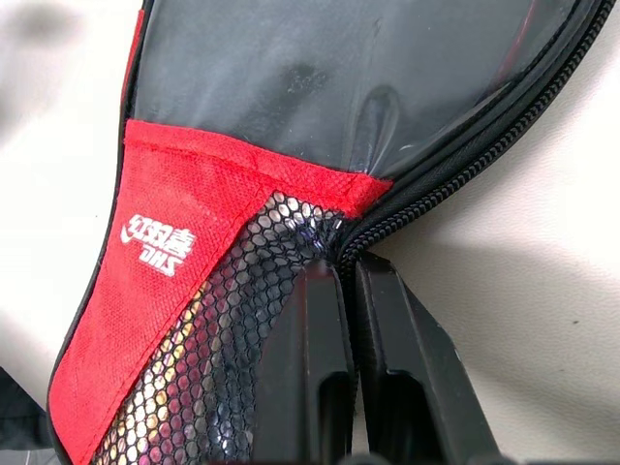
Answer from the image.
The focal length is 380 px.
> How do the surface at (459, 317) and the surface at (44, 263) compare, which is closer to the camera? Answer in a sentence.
Of the surface at (459, 317) and the surface at (44, 263), nearest the camera position is the surface at (459, 317).
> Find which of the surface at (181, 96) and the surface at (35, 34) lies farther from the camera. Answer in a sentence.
Of the surface at (181, 96) and the surface at (35, 34), the more remote from the camera is the surface at (35, 34).
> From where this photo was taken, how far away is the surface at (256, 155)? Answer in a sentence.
The surface at (256, 155) appears at a camera distance of 10.8 centimetres.
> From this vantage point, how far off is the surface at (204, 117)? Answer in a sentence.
The depth of the surface at (204, 117) is 12.3 centimetres.
